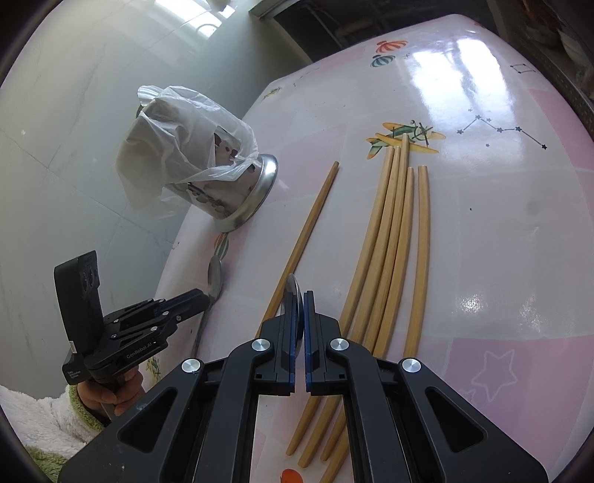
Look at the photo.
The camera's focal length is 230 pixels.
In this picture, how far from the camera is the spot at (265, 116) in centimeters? 38.7
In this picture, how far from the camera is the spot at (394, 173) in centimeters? 14.9
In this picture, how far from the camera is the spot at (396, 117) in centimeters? 17.6
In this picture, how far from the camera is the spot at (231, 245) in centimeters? 25.1
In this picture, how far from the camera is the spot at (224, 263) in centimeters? 24.4
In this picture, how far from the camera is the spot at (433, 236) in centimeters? 11.9
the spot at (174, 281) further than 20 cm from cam Yep.
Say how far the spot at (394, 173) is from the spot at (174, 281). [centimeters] 33.5
